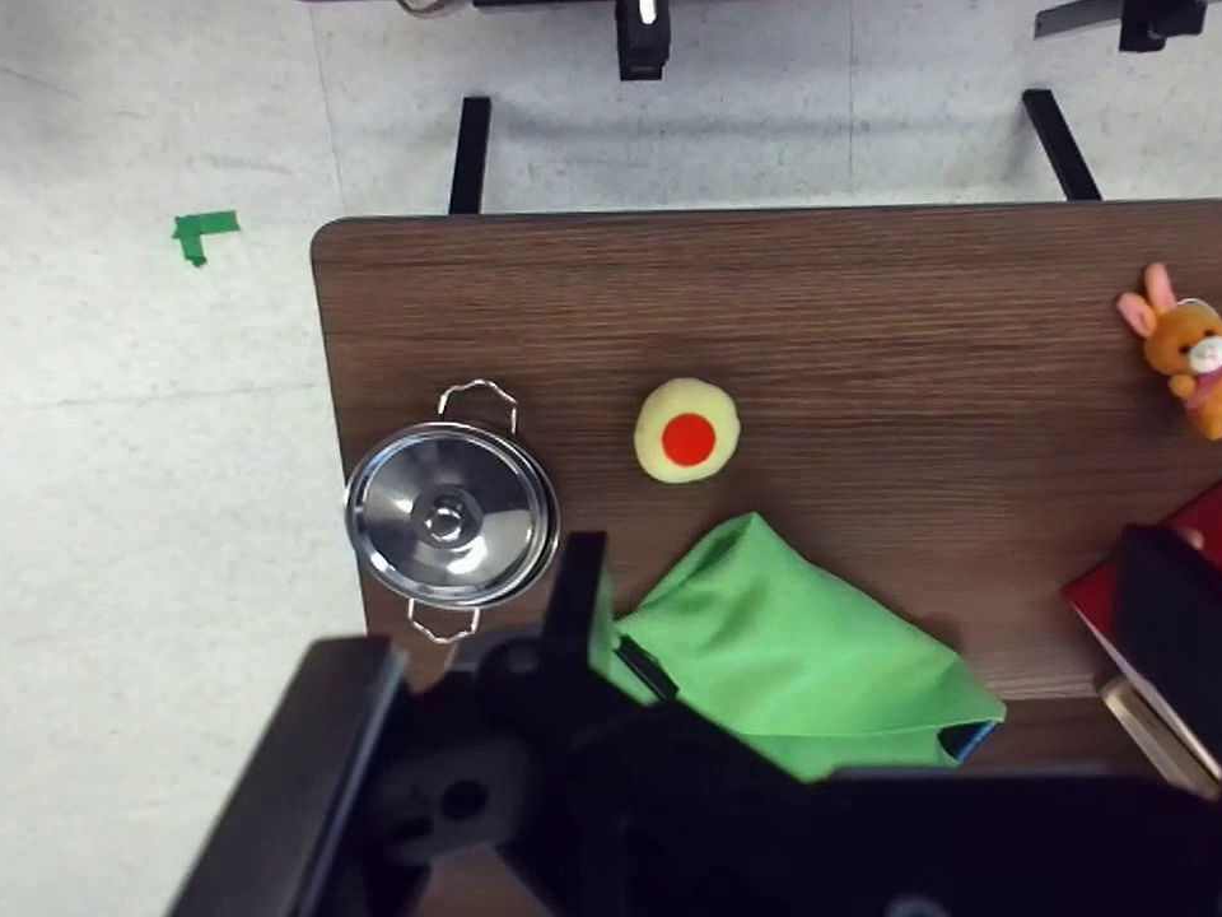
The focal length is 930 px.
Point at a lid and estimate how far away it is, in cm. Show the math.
Position in the image: (451, 501)
Edges: (346, 515), (556, 515)
Apparent size = 556 - 346 = 210 px
Physical size: about 9.8 cm
Distance from the camera = focal length * physical size / apparent size = 930 * 9.8 / 210 = 43.4 cm
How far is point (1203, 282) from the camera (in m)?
0.468
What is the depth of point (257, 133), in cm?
104.1
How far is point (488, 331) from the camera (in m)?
0.457
